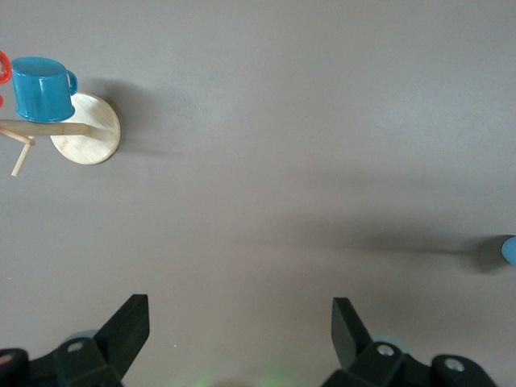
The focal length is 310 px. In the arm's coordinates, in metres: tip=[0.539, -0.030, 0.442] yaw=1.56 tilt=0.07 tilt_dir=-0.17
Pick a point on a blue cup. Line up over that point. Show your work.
Blue cup: at (43, 85)
Where the gripper would land: (257, 192)
Offset right in the picture ≈ -0.286 m
Offset up in the picture ≈ 0.177 m
Picture right, in the arm's axes = (cos(yaw), sin(yaw)) = (cos(1.56), sin(1.56)) = (0.011, 1.000)
Picture up, in the arm's axes = (-sin(yaw), cos(yaw)) = (-1.000, 0.011)
Move = offset right * picture right + offset up * picture up = -0.286 * (0.011, 1.000) + 0.177 * (-1.000, 0.011) = (-0.180, -0.284) m
New position = tip + move = (0.539, -0.030) + (-0.180, -0.284) = (0.359, -0.314) m
Length of the move = sqrt((-0.180)^2 + (-0.284)^2) = 0.336 m
Lined up before moving (within 0.02 m)? 0.336 >= 0.02, so no
